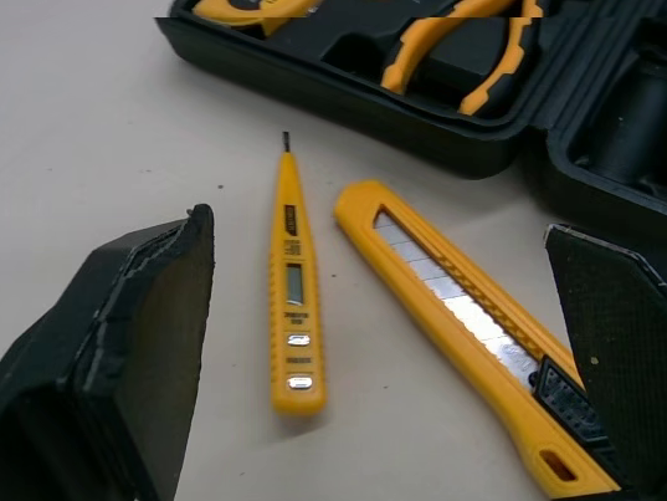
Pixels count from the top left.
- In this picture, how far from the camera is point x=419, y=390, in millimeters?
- Point x=419, y=390 sits 162 mm from the camera.
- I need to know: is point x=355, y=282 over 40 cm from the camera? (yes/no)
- no
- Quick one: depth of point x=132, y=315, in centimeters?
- The estimated depth of point x=132, y=315 from the camera is 6.1 cm.
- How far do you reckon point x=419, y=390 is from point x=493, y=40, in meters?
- The estimated distance from point x=493, y=40 to point x=419, y=390 is 0.160 m.
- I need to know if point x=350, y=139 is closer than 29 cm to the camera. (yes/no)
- yes
